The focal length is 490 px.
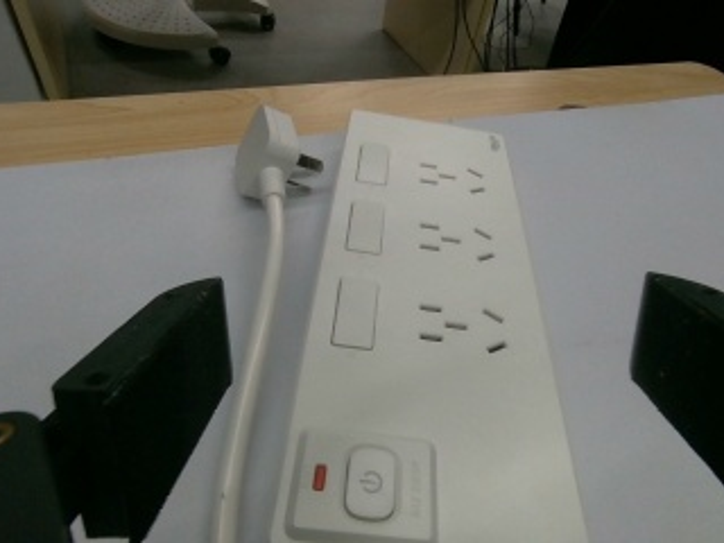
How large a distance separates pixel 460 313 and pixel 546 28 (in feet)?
6.702

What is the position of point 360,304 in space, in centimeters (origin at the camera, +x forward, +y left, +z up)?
(17.4, 0.0, -1.2)

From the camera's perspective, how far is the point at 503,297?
0.608 ft

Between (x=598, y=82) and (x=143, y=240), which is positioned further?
(x=598, y=82)

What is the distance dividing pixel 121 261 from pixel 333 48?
1.789 m

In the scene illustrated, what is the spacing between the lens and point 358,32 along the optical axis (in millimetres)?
1925

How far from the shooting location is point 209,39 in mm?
1548

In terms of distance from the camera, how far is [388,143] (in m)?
0.245

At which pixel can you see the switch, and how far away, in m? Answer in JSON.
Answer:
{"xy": [369, 494], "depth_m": 0.129}

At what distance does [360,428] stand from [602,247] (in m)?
0.177

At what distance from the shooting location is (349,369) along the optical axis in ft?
0.510

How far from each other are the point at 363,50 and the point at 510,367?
6.076 ft

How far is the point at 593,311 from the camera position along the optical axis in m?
0.220

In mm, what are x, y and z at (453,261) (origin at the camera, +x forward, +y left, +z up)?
(195, -37, 4)

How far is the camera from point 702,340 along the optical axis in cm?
7.8

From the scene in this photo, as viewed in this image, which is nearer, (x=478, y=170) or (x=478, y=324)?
(x=478, y=324)

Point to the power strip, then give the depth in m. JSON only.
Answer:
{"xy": [433, 315], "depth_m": 0.174}

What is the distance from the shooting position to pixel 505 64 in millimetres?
1698

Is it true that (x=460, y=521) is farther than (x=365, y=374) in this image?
No
